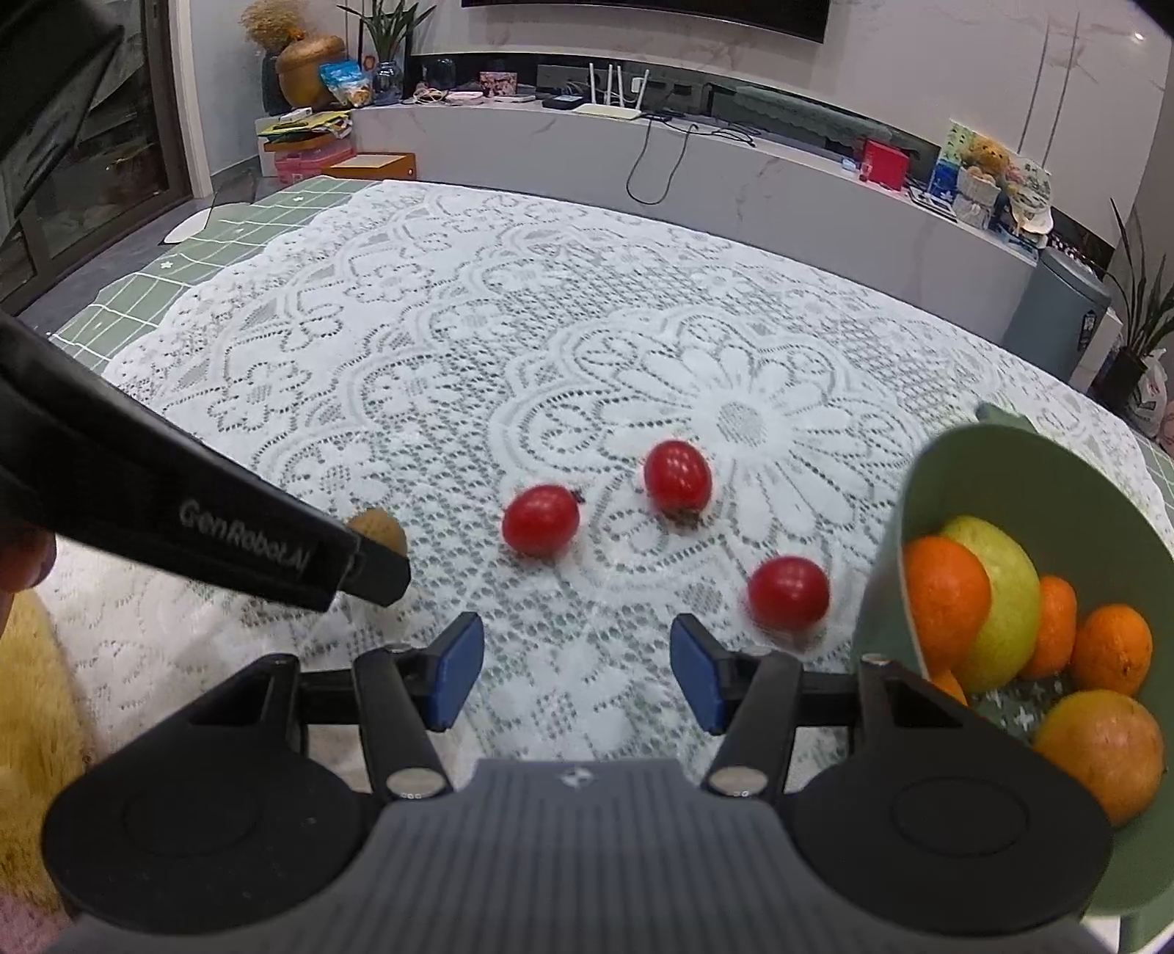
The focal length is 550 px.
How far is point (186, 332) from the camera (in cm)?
32.6
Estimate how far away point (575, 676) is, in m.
0.189
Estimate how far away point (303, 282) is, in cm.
37.2
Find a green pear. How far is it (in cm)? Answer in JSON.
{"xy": [1004, 643], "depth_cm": 15.0}
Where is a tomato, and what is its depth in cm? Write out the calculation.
Position in the image: (540, 521)
Opposite edges: (502, 521), (579, 521)
Apparent size = 579 - 502 = 77 px
Physical size ≈ 3.0 cm
Distance = focal length · physical size / apparent size = 550 · 3.0 / 77 = 21.4 cm
